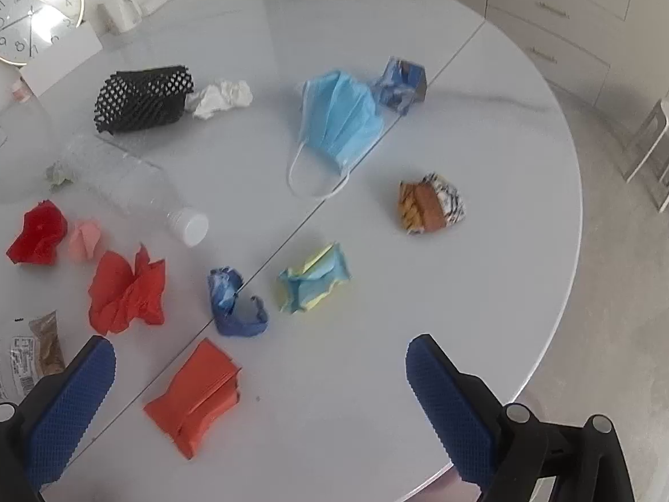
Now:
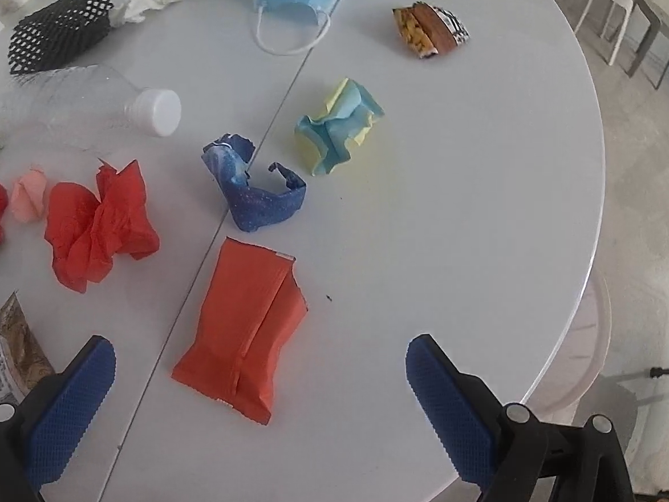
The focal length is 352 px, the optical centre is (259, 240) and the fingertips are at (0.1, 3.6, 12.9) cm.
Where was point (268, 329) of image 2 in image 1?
[208, 404]
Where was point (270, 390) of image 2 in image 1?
[198, 441]
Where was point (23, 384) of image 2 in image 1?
[41, 373]
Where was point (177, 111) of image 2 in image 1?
[203, 230]
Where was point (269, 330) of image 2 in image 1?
[208, 406]
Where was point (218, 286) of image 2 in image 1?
[188, 367]
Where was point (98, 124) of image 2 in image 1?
[147, 214]
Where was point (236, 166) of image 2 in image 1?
[226, 293]
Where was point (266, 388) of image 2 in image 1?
[195, 439]
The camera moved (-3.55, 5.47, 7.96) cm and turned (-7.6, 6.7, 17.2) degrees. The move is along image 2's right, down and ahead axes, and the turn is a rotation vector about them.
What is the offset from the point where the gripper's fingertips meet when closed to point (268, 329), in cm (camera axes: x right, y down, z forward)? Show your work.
Match in image 1: (208, 404)
Lens distortion: noticeable, but triangulation still works here
Without the rotation = (208, 404) rotated by (7.6, -6.7, -17.2) degrees = (212, 366)
Disparity in x = 212 − 268 = -56 px
Pixels from centre = 212 − 259 = -47 px
Depth = (focal length × move right − pixels from centre × move ahead) ÷ disparity = (352 × (-3.55) − (-47) × 7.96) ÷ (-56) = (-1249.6 − (-374.12)) ÷ (-56) = -875.48 ÷ (-56) = 15.6 cm
Right of the camera = (x − centre x) × depth ÷ focal length = (268 − 259) × 15.6 ÷ 352 = 0.4 cm
Down from the camera = (y − centre y) × depth ÷ focal length = (329 − 240) × 15.6 ÷ 352 = 3.9 cm
From the fingertips = (right, down, depth) − fingertips = (0.4, 3.9, 15.6) − (0.1, 3.6, 12.9) = (0.3, 0.3, 2.7) cm
Would closing now pinch that exact spot? no
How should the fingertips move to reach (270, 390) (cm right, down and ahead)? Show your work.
Match in image 1: (198, 441)
Lens distortion: noticeable, but triangulation still works here
Without the rotation = (198, 441) rotated by (7.6, -6.7, -17.2) degrees = (214, 401)
Disparity in x = 214 − 270 = -56 px
Pixels from centre = 214 − 259 = -45 px
Depth = (focal length × move right − pixels from centre × move ahead) ÷ disparity = (352 × (-3.55) − (-45) × 7.96) ÷ (-56) = (-1249.6 − (-358.2)) ÷ (-56) = -891.4 ÷ (-56) = 15.9 cm
Right of the camera ≈ 0.5 cm
Down from the camera ≈ 7.2 cm
From the fingertips = (right, down, depth) − fingertips = (0.5, 7.2, 15.9) − (0.1, 3.6, 12.9) = (0.4, 3.6, 3.0) cm
Would closing now pinch that exact spot? no
